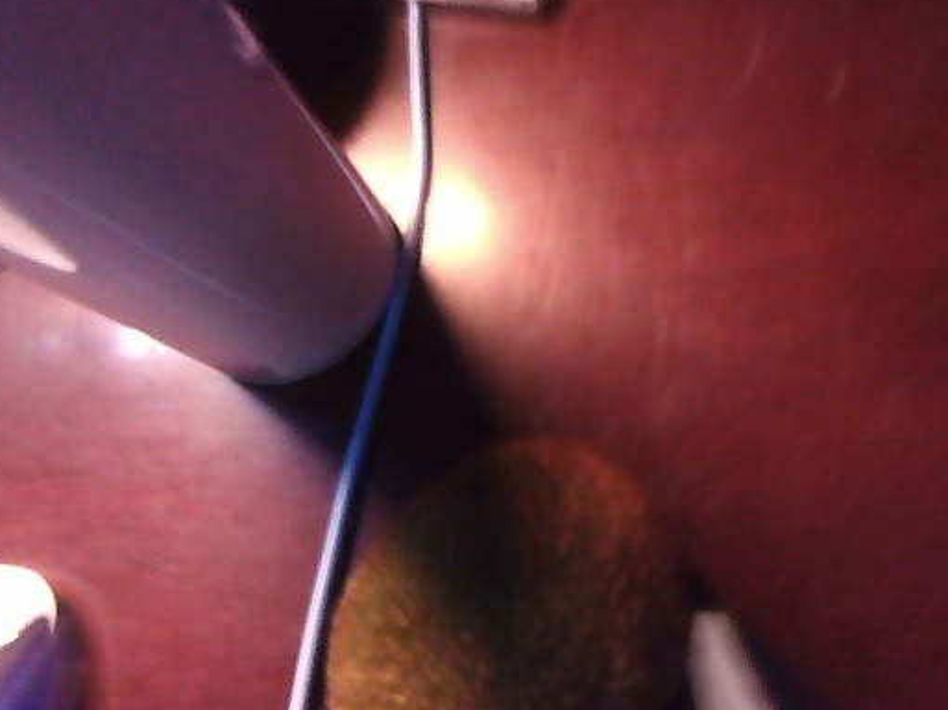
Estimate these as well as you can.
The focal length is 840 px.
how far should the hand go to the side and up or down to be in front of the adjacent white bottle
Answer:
Shift it 4.5 centimeters left and 4.1 centimeters up.
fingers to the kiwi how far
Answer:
5.3 centimeters, roughly.
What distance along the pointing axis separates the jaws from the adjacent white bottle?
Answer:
The adjacent white bottle: 5.4 centimeters.
